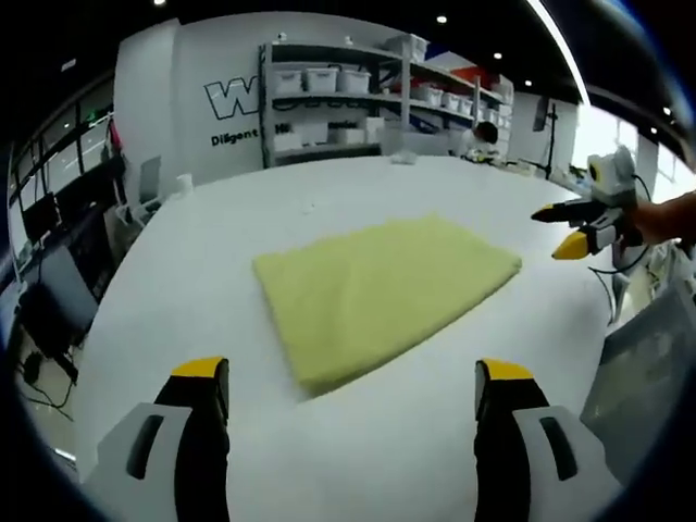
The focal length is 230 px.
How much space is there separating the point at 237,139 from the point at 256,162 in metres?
0.358

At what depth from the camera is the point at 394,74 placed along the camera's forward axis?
7.870 ft

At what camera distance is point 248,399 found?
156 millimetres

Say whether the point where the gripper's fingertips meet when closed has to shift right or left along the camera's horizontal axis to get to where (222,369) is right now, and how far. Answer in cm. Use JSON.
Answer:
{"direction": "left", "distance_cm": 5.8}

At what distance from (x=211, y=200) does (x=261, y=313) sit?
21.48 inches

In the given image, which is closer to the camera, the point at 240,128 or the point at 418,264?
the point at 418,264

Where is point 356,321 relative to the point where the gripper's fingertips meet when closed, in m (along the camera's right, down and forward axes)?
(0.006, 0.010, 0.099)

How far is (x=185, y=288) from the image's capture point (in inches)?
10.62

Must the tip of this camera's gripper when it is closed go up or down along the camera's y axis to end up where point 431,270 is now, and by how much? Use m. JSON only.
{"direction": "up", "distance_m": 0.037}

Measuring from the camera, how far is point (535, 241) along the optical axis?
39.1 cm

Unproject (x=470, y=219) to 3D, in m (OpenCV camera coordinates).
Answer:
(0.266, -0.093, 0.468)

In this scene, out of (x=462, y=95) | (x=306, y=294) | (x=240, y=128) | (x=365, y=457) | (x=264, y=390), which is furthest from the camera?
(x=462, y=95)

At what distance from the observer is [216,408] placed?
0.062 meters

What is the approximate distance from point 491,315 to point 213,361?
273 millimetres

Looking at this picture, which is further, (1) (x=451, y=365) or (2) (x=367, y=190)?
(2) (x=367, y=190)

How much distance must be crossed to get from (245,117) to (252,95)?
28.2cm

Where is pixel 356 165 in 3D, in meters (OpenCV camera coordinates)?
(0.016, -0.397, 0.917)

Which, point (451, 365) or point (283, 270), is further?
point (283, 270)

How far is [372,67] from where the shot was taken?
2.264 meters

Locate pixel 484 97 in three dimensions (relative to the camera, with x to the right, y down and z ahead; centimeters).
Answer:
(251.9, -310.6, 303.8)

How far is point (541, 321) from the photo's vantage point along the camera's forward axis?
8.48 inches

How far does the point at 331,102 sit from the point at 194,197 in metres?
2.407

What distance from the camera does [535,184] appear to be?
3.276 ft

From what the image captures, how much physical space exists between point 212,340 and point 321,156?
103.83 inches

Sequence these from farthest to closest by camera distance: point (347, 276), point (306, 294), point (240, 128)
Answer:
point (240, 128), point (347, 276), point (306, 294)

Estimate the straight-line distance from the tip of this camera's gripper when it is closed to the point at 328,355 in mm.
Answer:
71

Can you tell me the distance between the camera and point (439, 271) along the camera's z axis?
0.972 ft
